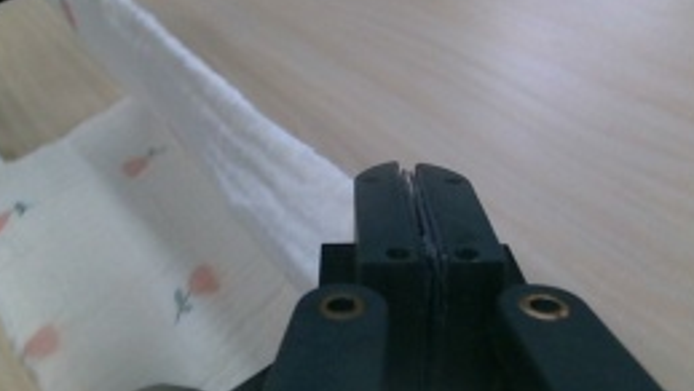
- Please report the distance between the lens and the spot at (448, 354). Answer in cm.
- 7.9 centimeters
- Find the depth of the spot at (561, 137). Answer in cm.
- 29.9 centimeters
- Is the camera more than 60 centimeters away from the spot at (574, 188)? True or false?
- False
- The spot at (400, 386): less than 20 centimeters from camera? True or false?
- True
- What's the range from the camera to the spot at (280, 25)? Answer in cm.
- 42.0 centimeters
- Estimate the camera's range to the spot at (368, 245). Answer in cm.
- 8.2 centimeters
